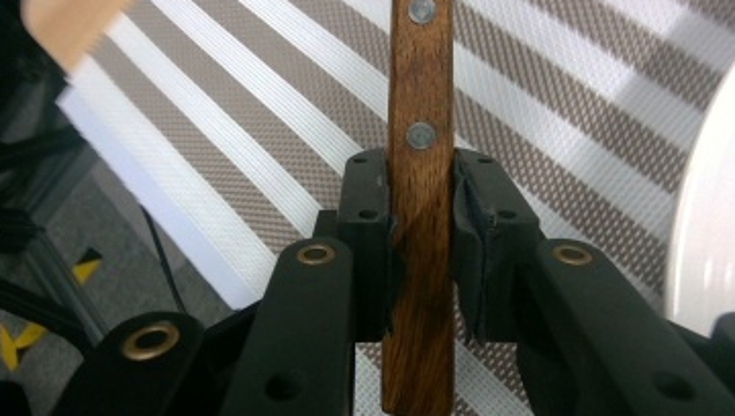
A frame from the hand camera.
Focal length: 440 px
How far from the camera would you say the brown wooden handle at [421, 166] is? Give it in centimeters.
The depth is 10.3cm.
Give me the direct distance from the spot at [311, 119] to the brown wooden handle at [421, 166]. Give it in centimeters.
The distance is about 6.1cm.
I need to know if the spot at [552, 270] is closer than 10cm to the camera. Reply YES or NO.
YES.
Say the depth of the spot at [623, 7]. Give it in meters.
It's about 0.124m away.
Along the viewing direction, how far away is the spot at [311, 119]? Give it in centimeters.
I'd estimate 15.1cm.
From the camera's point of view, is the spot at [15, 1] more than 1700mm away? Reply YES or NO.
NO.
